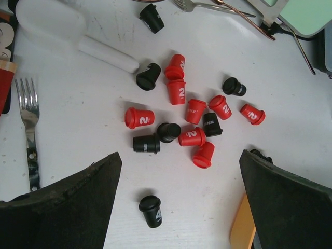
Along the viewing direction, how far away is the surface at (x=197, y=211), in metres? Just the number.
0.381
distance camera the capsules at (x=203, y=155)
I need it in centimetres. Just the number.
36.2
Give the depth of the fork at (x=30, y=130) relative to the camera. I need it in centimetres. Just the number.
29.4
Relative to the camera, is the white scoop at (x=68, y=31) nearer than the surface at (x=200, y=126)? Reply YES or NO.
YES.
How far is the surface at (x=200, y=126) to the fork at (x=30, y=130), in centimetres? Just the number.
28.1
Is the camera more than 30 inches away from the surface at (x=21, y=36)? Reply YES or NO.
NO.
